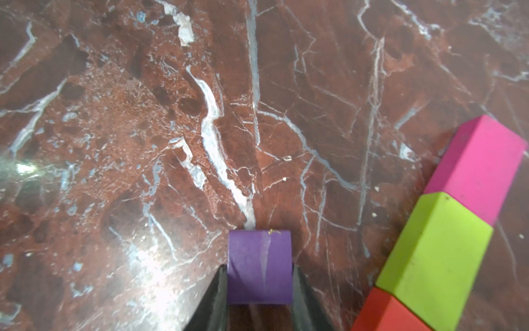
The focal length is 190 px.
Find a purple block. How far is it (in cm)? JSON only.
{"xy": [259, 251], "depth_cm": 8.8}
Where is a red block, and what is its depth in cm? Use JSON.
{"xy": [384, 315], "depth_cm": 8.5}
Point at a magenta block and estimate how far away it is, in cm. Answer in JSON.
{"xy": [474, 173], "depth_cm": 10.5}
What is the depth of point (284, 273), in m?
0.085
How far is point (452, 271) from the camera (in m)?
0.091
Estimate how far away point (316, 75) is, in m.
0.138
